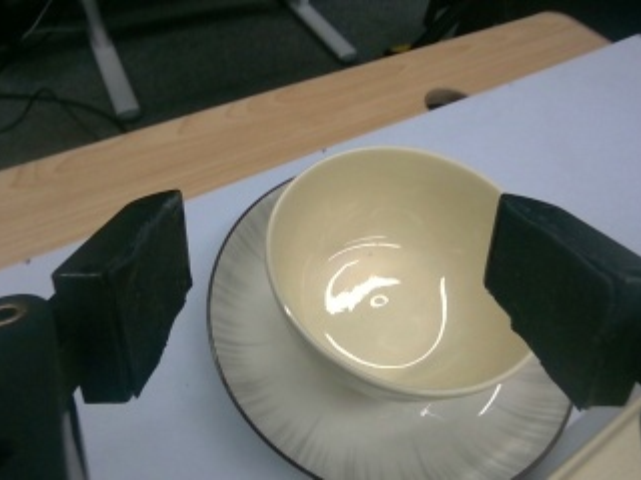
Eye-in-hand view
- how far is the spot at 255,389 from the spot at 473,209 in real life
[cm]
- Just about 13.5 centimetres.
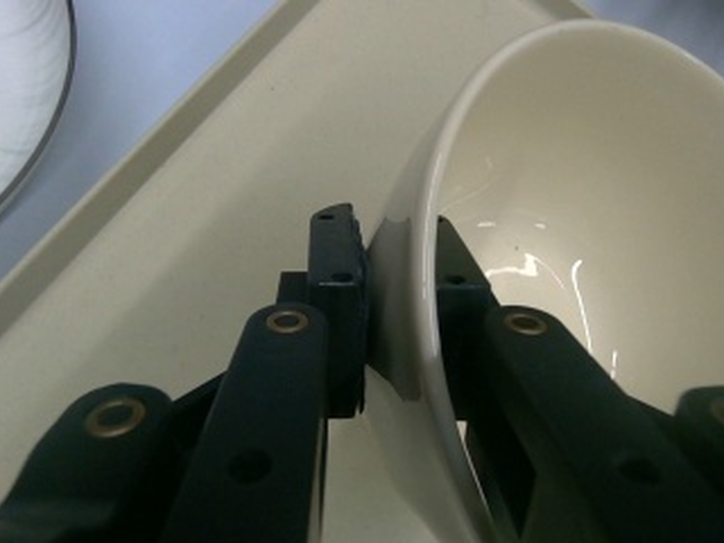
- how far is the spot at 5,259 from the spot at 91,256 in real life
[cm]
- Just about 2.9 centimetres.
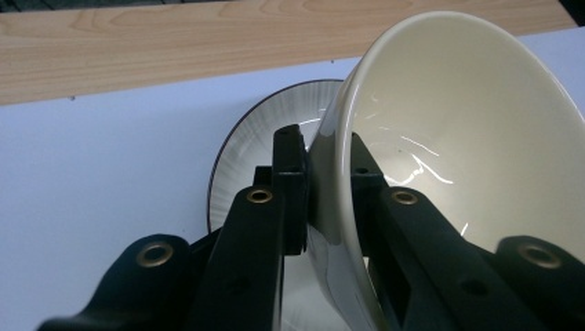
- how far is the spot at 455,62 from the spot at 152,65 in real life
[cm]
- Just about 22.7 centimetres.
